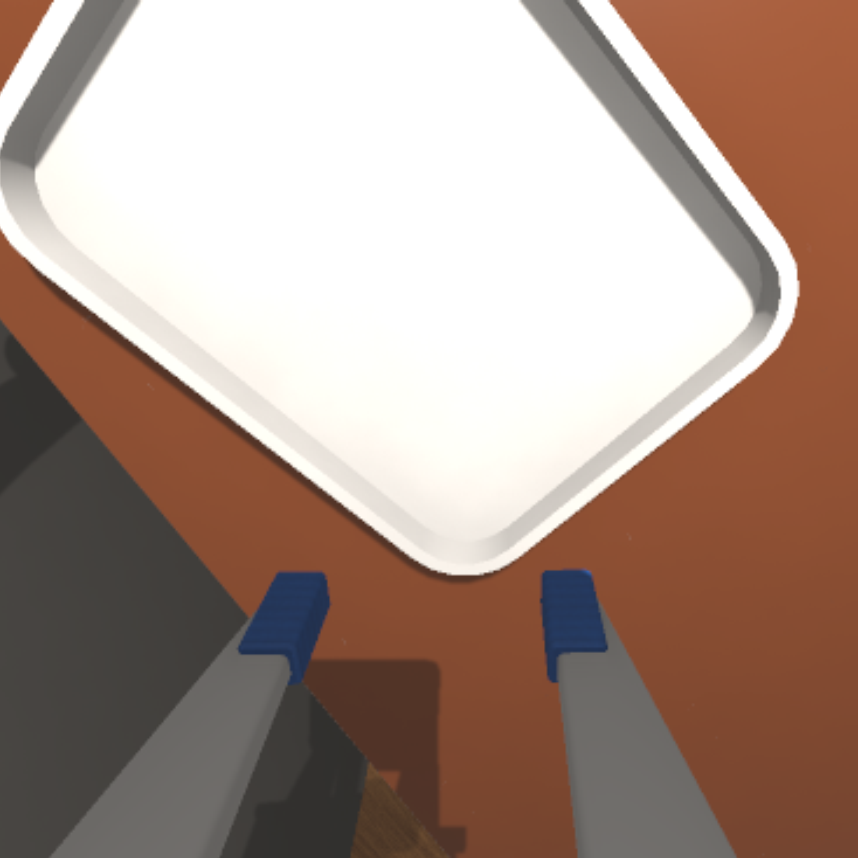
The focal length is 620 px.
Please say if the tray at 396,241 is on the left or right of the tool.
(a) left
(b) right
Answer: a
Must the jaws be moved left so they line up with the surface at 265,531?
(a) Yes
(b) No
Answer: a
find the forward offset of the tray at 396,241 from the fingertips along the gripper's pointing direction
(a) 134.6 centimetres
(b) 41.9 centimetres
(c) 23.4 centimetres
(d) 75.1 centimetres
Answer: c
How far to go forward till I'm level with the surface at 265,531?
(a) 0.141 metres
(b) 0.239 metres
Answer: b
